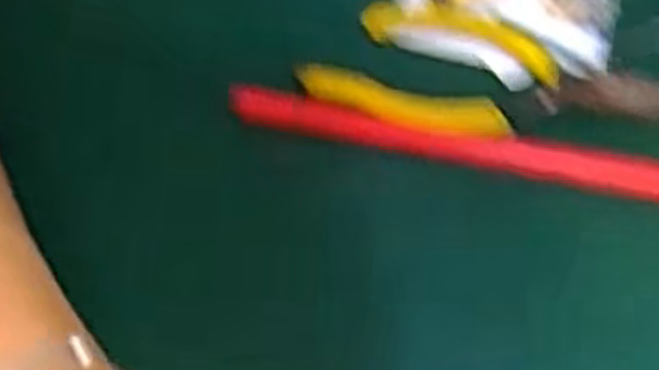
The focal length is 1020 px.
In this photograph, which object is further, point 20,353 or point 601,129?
point 601,129

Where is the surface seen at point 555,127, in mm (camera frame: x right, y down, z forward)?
(75, -19, 332)

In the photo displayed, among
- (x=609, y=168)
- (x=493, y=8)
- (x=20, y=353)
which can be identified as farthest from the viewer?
(x=493, y=8)

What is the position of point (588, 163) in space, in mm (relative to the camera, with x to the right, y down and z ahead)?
(85, -7, 326)

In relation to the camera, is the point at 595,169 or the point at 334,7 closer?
the point at 595,169

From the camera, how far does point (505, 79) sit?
35.2 centimetres

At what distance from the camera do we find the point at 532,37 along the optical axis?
13.91 inches

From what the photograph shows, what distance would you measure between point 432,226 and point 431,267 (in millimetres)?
14

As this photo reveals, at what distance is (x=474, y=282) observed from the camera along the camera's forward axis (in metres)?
0.337

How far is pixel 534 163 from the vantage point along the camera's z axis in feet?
1.078

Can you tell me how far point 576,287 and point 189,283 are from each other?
13.1cm

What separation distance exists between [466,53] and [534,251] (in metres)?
0.076

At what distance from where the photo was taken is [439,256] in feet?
1.111

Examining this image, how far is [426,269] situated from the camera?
1.115 ft

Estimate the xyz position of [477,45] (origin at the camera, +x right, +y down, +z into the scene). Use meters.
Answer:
(0.053, -0.049, 0.356)

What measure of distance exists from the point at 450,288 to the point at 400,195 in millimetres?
36

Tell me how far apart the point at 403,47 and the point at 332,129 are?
0.044 metres

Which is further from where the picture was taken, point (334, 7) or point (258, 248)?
point (334, 7)

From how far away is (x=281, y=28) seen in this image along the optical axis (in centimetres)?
39.6

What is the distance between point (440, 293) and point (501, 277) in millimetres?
21

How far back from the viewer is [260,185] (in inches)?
13.71

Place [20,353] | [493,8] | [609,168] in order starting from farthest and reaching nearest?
1. [493,8]
2. [609,168]
3. [20,353]

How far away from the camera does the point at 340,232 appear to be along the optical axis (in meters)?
0.344
